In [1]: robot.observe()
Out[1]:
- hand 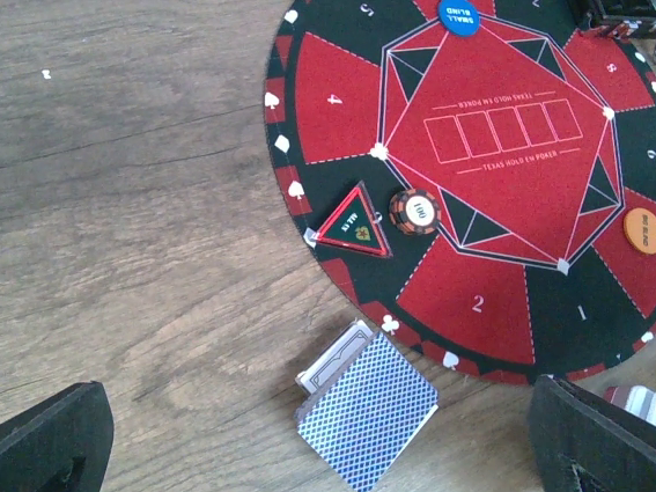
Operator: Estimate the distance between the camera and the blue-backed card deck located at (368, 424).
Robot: The depth is 0.302 m.
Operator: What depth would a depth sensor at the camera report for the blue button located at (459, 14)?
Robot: Maybe 0.477 m.
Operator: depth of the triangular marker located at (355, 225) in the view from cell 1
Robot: Roughly 0.376 m.
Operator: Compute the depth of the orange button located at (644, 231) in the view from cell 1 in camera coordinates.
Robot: Depth: 0.470 m.
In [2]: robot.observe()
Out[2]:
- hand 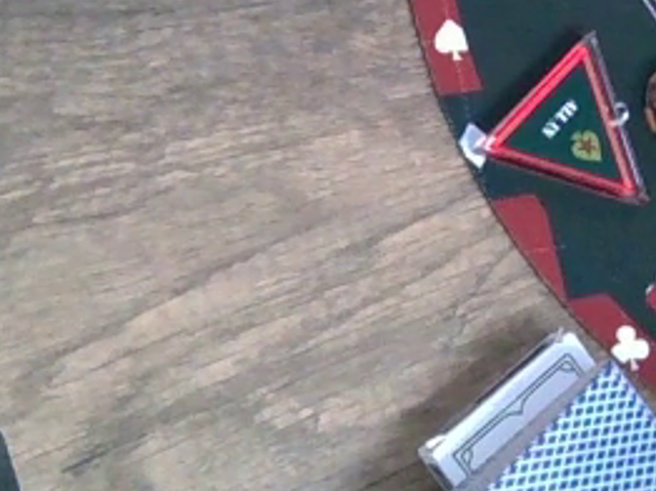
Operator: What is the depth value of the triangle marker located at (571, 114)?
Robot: Around 0.366 m.
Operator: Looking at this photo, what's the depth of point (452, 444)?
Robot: It's 0.328 m away.
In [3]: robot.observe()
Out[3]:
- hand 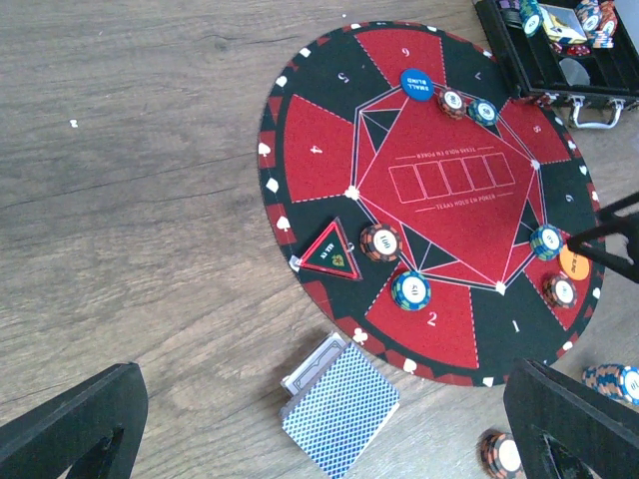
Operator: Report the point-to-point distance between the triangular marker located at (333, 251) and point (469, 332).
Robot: Somewhere around 0.174 m.
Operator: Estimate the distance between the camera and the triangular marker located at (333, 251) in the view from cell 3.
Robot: Estimated at 0.394 m.
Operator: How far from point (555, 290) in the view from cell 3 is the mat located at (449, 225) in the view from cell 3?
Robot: About 0.151 m.
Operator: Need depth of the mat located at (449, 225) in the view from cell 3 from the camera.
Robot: 0.458 m or so.
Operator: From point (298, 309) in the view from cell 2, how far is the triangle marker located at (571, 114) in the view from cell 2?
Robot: Close to 0.127 m.
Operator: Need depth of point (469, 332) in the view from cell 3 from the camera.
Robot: 0.421 m.
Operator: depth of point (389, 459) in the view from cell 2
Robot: I'd estimate 0.341 m.
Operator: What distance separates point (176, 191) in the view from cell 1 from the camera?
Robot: Around 0.347 m.
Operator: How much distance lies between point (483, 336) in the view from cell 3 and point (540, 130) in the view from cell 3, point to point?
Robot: approx 0.335 m
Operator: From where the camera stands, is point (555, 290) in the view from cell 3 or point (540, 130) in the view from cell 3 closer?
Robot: Should be point (555, 290) in the view from cell 3.
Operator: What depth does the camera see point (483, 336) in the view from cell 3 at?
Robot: The depth is 0.425 m.
